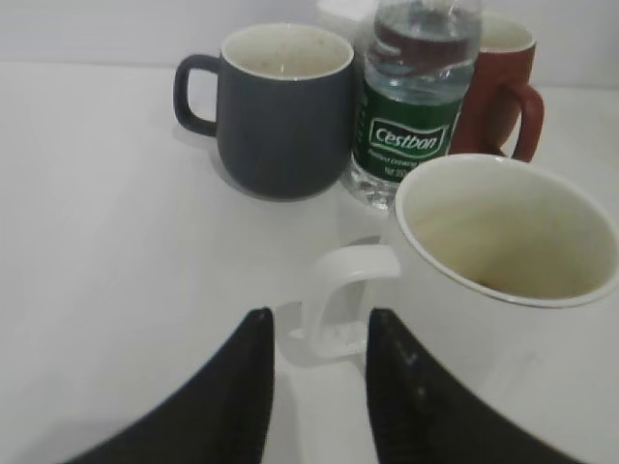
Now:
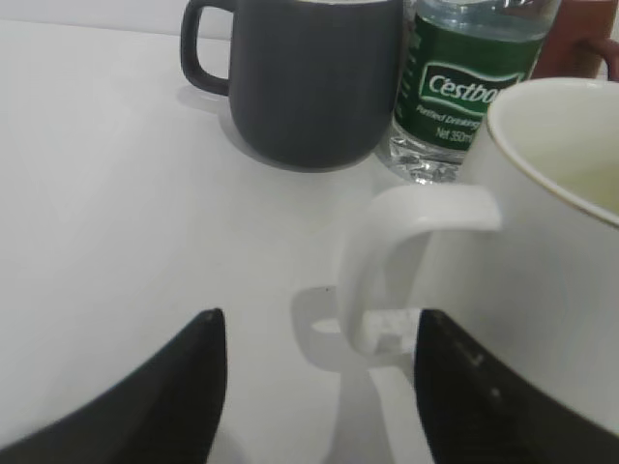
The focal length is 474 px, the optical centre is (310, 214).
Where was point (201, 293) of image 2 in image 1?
[205, 312]
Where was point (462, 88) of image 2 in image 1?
[401, 138]
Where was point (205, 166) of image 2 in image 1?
[200, 201]
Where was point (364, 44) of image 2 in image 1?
[323, 106]
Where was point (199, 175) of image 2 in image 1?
[196, 210]
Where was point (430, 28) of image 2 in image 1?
[373, 94]
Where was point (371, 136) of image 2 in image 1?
[335, 171]
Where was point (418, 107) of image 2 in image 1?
[369, 150]
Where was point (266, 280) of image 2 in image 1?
[254, 299]
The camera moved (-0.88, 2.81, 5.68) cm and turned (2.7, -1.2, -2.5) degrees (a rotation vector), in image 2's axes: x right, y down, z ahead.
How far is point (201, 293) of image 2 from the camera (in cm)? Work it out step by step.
Match in image 1: (205, 312)
Lens distortion: small
With the camera's turn undone = (205, 312) rotated by (-2.7, 1.2, 2.5) degrees = (210, 331)
Parallax in y = 331 − 293 = 38 px
Pixels from centre = 331 − 214 = 117 px
Depth = (focal length × move down − pixels from centre × move ahead) / parallax = (474 × 2.81 − 117 × 5.68) / 38 = (1331.94 − 664.56) / 38 = 667.38 / 38 = 17.6 cm
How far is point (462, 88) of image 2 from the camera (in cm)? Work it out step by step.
Match in image 1: (401, 138)
Lens distortion: small
With the camera's turn undone = (401, 138) rotated by (-2.7, 1.2, 2.5) degrees = (413, 165)
Parallax in y = 165 − 88 = 77 px
Pixels from centre = 165 − 214 = -49 px
Depth = (focal length × move down − pixels from centre × move ahead) / parallax = (474 × 2.81 − (-49) × 5.68) / 77 = (1331.94 − (-278.32)) / 77 = 1610.26 / 77 = 20.9 cm
